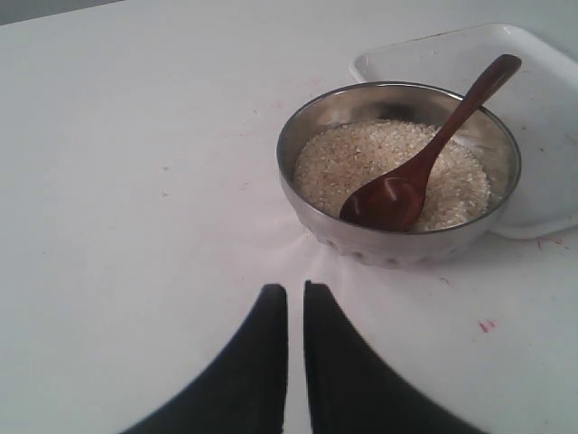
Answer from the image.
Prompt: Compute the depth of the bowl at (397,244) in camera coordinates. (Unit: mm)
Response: 301 millimeters.

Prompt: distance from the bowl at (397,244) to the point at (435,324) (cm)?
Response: 8 centimeters.

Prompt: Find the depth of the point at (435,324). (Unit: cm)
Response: 33 centimeters.

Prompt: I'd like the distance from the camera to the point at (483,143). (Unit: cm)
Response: 38 centimeters.

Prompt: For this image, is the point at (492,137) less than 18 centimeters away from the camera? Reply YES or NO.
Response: NO.

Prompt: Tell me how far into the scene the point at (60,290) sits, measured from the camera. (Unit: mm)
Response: 366 millimeters.

